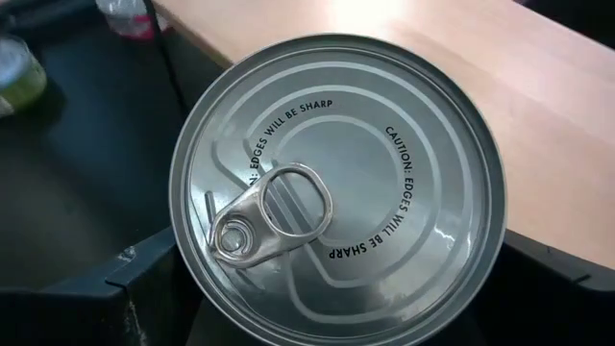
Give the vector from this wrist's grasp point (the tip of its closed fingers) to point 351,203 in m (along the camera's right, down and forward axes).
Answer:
(0.001, -0.010, -0.027)

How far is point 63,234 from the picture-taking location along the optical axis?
0.264 m

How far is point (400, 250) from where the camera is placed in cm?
7.7

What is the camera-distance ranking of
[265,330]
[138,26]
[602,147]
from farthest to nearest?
1. [138,26]
2. [602,147]
3. [265,330]

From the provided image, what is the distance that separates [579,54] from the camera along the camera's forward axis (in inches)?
7.87

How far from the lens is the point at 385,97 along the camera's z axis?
8.9 cm

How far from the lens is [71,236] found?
0.862 feet

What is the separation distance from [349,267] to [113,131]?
329 mm

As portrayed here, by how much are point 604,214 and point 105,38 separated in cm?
50.2

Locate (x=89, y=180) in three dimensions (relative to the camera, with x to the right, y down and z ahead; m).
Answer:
(-0.202, 0.008, 0.291)

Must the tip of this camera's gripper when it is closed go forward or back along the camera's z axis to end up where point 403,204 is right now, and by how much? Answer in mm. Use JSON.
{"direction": "back", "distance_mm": 28}

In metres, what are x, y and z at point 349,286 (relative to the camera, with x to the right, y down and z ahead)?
(0.010, 0.028, 0.075)

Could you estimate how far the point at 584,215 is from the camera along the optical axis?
139 mm

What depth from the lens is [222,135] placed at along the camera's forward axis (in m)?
0.089

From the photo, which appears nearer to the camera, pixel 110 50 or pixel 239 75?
pixel 239 75

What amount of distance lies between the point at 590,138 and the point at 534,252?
13.8 cm

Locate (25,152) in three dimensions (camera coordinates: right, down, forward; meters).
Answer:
(-0.273, -0.018, 0.301)

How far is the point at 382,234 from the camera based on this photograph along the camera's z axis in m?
0.079

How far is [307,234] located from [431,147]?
0.040 metres

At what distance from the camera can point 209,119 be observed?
89 mm

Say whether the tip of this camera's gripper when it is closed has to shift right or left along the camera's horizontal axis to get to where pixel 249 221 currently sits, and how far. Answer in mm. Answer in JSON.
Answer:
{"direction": "left", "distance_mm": 25}

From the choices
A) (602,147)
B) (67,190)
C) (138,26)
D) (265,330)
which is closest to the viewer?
(265,330)

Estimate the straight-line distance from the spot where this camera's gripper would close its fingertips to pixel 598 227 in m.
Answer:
0.121

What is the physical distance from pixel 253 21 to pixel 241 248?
0.528ft

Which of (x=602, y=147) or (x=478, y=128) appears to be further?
(x=602, y=147)

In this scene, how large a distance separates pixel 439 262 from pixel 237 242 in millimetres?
50
